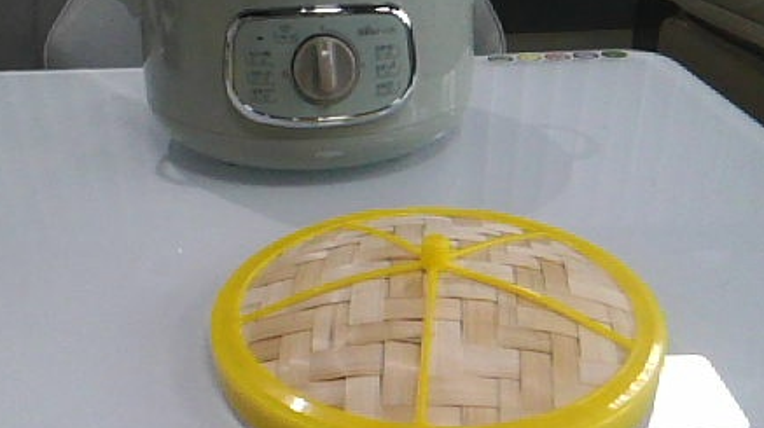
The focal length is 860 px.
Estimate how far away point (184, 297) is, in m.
0.476
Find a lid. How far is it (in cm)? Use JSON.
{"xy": [481, 343], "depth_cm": 37.5}
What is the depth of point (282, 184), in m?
0.605
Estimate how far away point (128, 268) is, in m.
0.506
